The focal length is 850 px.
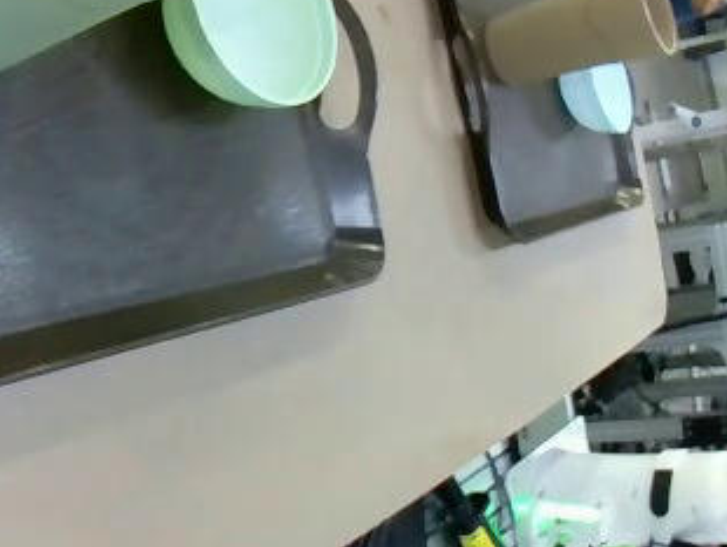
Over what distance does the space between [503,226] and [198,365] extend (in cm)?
34.6

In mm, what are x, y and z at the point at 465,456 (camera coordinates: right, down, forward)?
(80, 141, 649)

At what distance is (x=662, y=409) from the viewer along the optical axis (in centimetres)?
277.3

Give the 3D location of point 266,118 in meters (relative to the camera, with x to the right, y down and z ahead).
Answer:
(-0.058, -0.093, 0.504)

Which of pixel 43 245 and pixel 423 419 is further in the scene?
pixel 423 419

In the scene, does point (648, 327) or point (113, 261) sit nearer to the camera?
point (113, 261)

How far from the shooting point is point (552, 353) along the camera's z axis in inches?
31.23

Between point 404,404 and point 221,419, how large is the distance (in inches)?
6.83

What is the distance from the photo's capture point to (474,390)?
669mm

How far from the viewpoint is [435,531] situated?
855 millimetres

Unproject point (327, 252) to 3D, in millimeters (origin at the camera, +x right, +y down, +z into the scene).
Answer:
(-23, -13, 535)

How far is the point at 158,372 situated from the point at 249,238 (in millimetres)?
100

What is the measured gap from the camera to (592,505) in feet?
3.23

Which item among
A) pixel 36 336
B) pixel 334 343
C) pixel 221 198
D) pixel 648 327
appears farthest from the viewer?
pixel 648 327

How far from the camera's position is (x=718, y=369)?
8.586ft

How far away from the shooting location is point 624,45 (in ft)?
2.25

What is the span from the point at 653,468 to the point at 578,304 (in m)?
0.27

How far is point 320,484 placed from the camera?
51.2 cm

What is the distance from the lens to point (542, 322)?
784 millimetres

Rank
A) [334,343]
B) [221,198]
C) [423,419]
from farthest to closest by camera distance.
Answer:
[423,419] > [334,343] > [221,198]

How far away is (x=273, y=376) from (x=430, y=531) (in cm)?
42.5

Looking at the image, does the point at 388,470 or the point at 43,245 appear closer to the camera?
the point at 43,245

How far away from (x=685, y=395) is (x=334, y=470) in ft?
8.04
